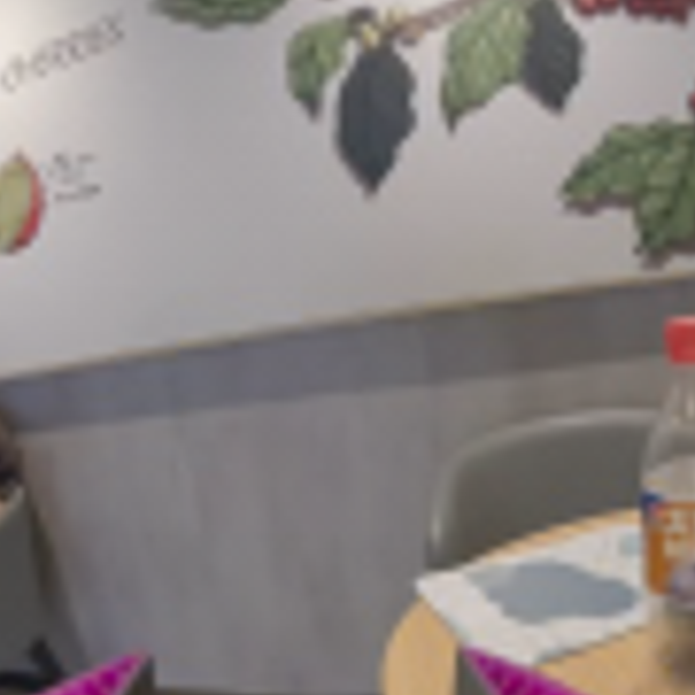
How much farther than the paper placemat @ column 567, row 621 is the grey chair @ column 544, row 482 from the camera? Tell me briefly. The grey chair @ column 544, row 482 is 0.76 m farther back.
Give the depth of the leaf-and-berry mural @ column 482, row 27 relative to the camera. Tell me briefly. Its depth is about 1.38 m.
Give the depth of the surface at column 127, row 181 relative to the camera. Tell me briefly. 1.56 m, roughly.
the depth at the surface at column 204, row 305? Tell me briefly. Roughly 1.56 m.
